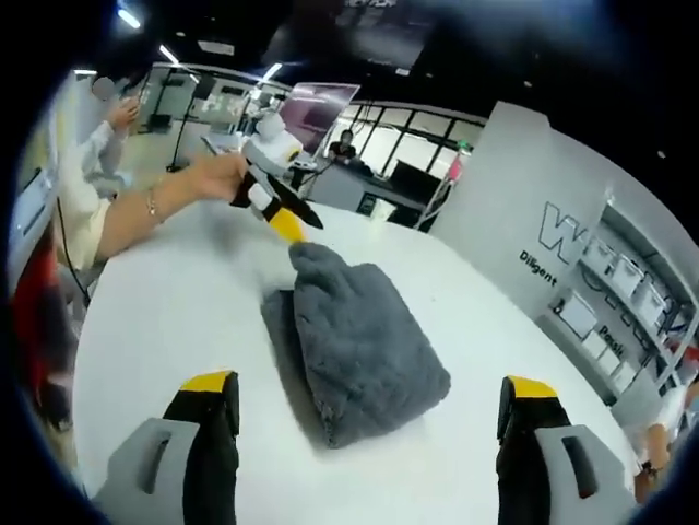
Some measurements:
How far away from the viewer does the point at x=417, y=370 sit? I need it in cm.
Looks like 19.9 cm.
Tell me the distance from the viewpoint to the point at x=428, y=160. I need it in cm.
368.2 cm, roughly.
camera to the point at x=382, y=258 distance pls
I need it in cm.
Looks like 57.5 cm.
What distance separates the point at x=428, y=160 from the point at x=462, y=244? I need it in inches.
Around 77.2 in, point to point.
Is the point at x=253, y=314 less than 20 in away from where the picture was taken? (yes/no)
Yes.
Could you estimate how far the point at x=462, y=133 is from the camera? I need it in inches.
The camera is 123.5 in from the point at x=462, y=133.
